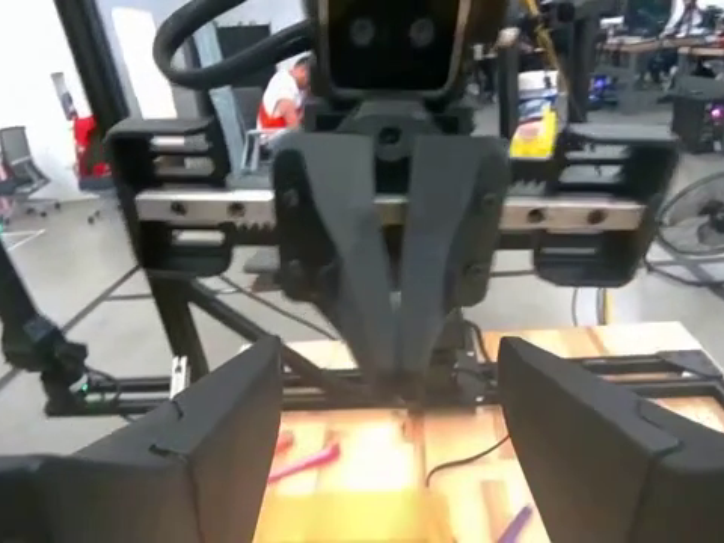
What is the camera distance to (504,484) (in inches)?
22.74

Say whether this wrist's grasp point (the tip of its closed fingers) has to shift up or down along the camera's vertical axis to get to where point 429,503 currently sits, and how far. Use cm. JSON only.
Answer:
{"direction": "down", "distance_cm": 24.9}

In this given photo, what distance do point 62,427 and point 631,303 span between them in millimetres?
2785

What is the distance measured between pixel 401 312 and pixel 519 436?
0.120 ft

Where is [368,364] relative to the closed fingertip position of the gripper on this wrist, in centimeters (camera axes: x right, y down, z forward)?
(-0.6, 0.2, 0.2)

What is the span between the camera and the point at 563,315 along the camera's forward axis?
2.46m

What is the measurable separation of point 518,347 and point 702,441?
3.8 cm

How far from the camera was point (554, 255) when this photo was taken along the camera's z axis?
183 mm

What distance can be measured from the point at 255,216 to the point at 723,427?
2.287 feet

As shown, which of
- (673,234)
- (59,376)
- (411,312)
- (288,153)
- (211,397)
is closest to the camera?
(211,397)

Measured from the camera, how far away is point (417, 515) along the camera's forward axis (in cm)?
55.1

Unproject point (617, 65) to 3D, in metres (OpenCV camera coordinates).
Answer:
(2.803, -2.261, 5.422)

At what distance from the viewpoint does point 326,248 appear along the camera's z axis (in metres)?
0.15

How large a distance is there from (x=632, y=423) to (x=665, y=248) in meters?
3.17

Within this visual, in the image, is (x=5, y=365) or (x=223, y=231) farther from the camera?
(x=5, y=365)

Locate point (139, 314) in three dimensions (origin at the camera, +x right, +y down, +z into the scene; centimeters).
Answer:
(-136.9, 26.4, 295.0)

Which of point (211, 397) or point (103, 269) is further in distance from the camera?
point (103, 269)

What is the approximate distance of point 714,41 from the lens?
4.65 meters

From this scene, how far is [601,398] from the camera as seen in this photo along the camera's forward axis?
7.5cm

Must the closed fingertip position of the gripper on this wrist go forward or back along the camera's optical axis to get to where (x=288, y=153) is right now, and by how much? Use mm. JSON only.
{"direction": "forward", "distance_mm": 31}

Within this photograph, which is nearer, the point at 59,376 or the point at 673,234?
the point at 59,376

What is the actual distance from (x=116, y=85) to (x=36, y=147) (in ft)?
17.32

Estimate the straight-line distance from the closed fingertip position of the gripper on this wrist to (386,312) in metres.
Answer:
0.01

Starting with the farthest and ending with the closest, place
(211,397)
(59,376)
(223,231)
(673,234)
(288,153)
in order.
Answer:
(673,234), (59,376), (223,231), (288,153), (211,397)

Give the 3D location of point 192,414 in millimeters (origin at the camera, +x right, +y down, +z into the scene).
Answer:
(-24, 20, 68)

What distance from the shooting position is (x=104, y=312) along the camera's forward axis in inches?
119.31

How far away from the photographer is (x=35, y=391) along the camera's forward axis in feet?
7.94
